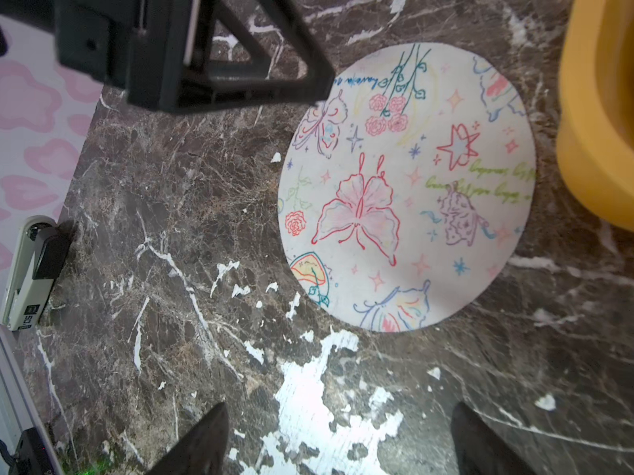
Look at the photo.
> Tell me the distance between the point at column 314, row 276 and the point at column 604, row 394. (Unit: cm) Round it. Leave out the unit.
16
> How far would I have to move to get from the point at column 622, row 284 to the point at column 84, row 324 in a straight line in cm? Round it. Leave out the unit.
50
> Tell me how far into the scene the point at column 82, row 232 sits, measured from the camera. (Unit: cm) Round it. Leave out the unit.
39
> Now find how far the point at column 82, row 232 is from the point at column 348, row 430. (Unit: cm) Round it. Leave out the unit.
42
> Say the depth of the point at column 622, row 284. (Unit: cm) Round it. Leave out the unit.
11
